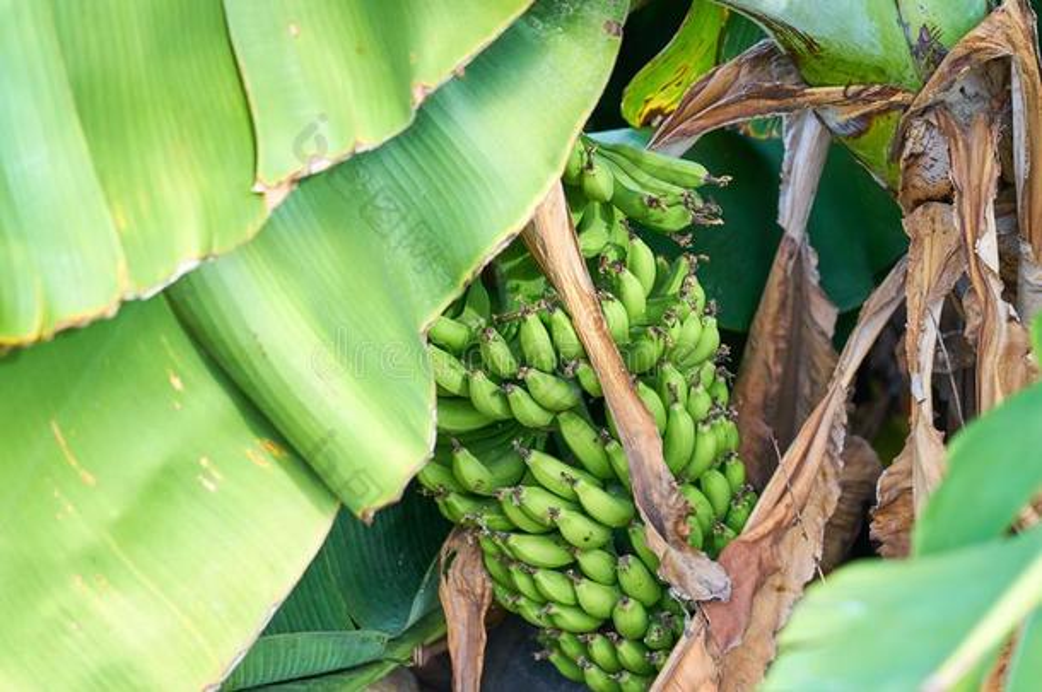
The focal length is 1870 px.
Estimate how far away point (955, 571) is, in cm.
134.9
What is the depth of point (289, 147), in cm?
191.1
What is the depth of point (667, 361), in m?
2.342
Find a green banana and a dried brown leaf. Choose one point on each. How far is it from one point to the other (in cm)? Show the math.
Green banana: at (639, 178), depth ≈ 238.1 cm
Dried brown leaf: at (622, 404), depth ≈ 225.8 cm
Offset across the image ≈ 28.4 cm
Depth offset = 238.1 − 225.8 = 12.3 cm
Straight-line distance = √(offset across the image² + depth offset²) = √(28.4² + 12.3²) = 30.9 cm
